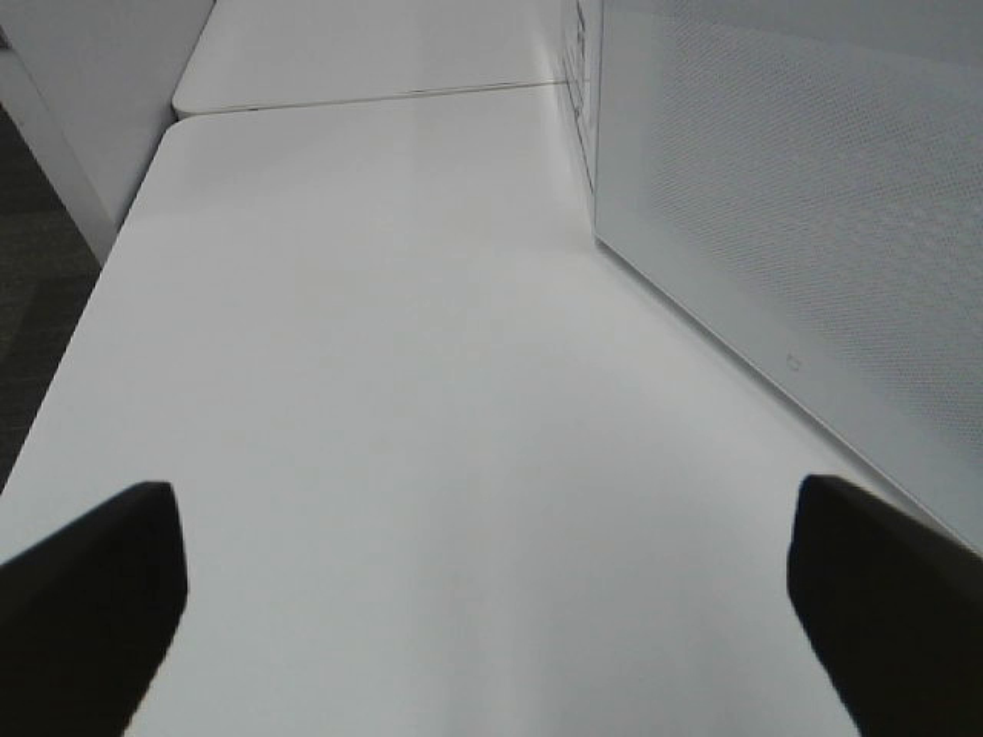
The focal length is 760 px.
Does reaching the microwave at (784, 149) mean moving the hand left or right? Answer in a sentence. With the gripper as reference, the microwave at (784, 149) sits to the right.
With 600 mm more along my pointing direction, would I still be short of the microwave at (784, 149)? no
